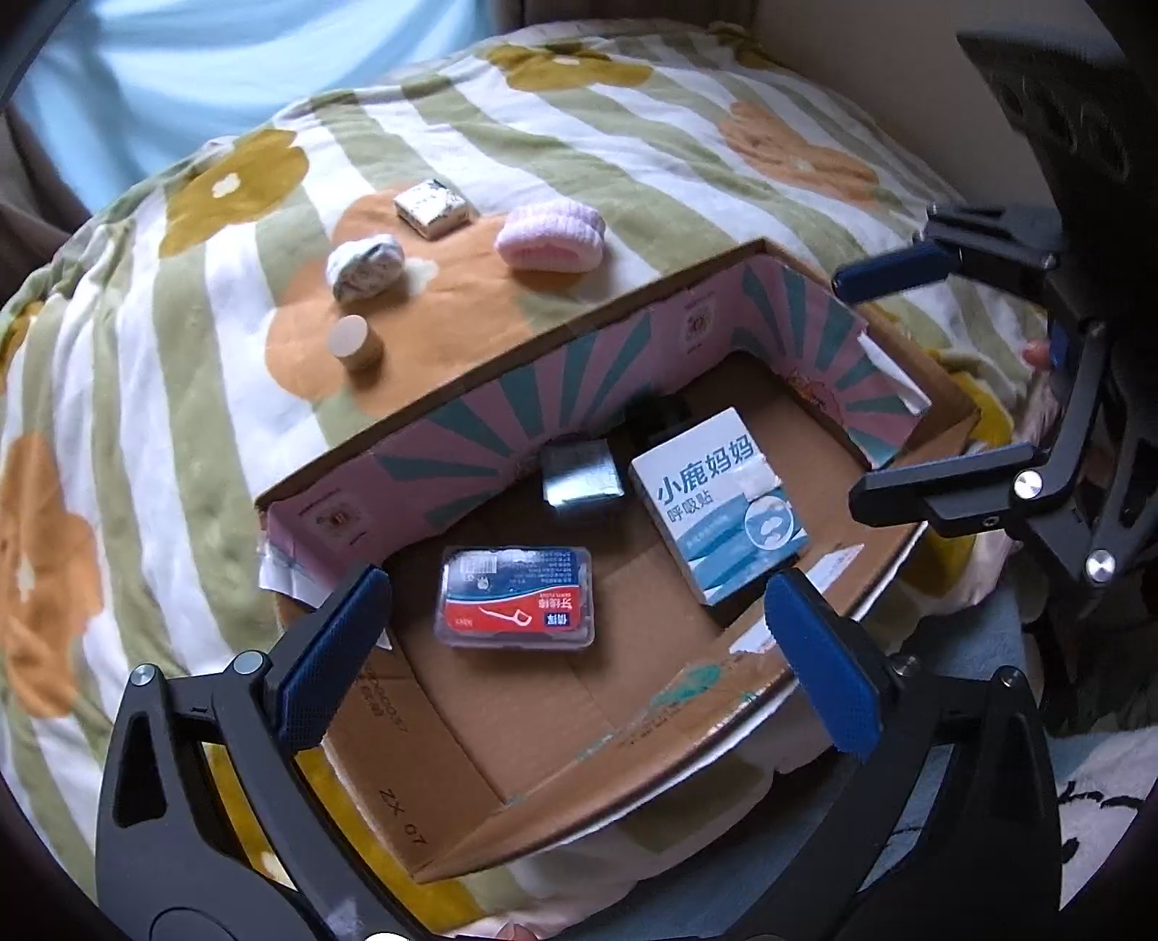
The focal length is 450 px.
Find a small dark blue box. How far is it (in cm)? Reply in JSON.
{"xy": [583, 473], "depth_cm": 23.8}
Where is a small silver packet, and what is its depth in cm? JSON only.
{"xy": [433, 205], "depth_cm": 34.8}
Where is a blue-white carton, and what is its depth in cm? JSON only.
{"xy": [721, 502], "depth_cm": 22.7}
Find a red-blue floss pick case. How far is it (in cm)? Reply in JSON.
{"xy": [518, 598], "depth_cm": 21.2}
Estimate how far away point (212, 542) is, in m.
0.226
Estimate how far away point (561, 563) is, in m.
0.220
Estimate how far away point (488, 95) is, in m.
0.472
